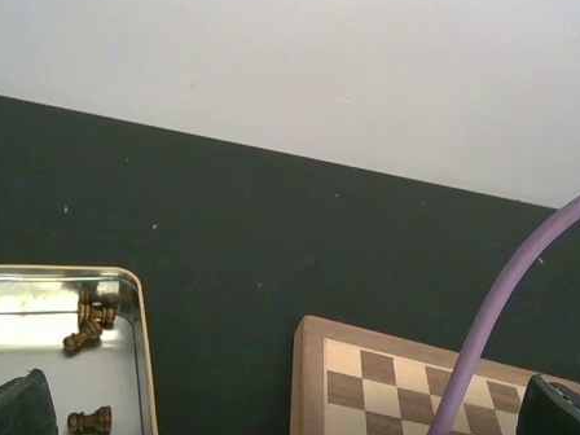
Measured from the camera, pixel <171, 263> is 475 mm away.
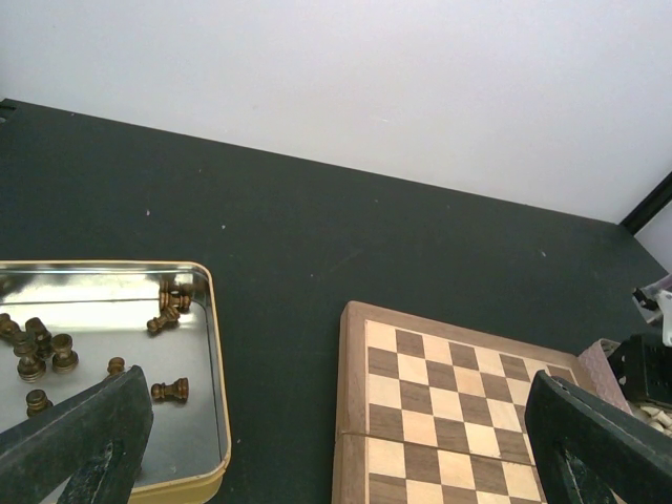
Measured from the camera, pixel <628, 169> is 807 mm away.
